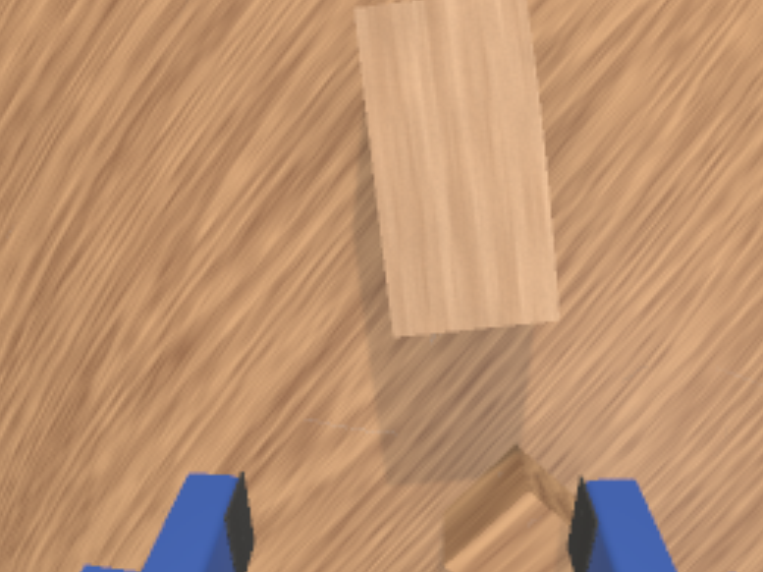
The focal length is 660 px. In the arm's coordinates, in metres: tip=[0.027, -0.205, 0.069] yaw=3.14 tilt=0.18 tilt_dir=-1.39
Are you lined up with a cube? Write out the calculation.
Cube: at (514, 535)
Spot straight below the gripper: (417, 447)
Error right in the image ≈ 0.026 m
Error up in the image ≈ -0.011 m
Image right, in the arm's axes = (cos(yaw), sin(yaw)) = (cos(3.14), sin(3.14)) = (-1.000, 0.002)
Image up, in the arm's axes = (-sin(yaw), cos(yaw)) = (-0.002, -1.000)
Move = error right · image right + error up · image up = 0.026 · (-1.000, 0.002) + (-0.011) · (-0.002, -1.000) = (-0.026, 0.011) m
Goal = tip + move = (0.027, -0.205) + (-0.026, 0.011) = (0.001, -0.194) m
Distance to move = √((-0.026)² + 0.011²) = 0.028 m
Lined up (within 0.02 m)? 0.028 ≥ 0.02, so no
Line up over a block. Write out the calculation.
Block: at (458, 163)
Spot straight below the gripper: (417, 447)
Error right in the image ≈ 0.009 m
Error up in the image ≈ 0.081 m
Image right, in the arm's axes = (cos(yaw), sin(yaw)) = (cos(3.14), sin(3.14)) = (-1.000, 0.002)
Image up, in the arm's axes = (-sin(yaw), cos(yaw)) = (-0.002, -1.000)
Move = error right · image right + error up · image up = 0.009 · (-1.000, 0.002) + 0.081 · (-0.002, -1.000) = (-0.009, -0.081) m
Goal = tip + move = (0.027, -0.205) + (-0.009, -0.081) = (0.018, -0.286) m
Distance to move = √((-0.009)² + (-0.081)²) = 0.081 m
Already lined up (within 0.02 m)? 0.081 ≥ 0.02, so no
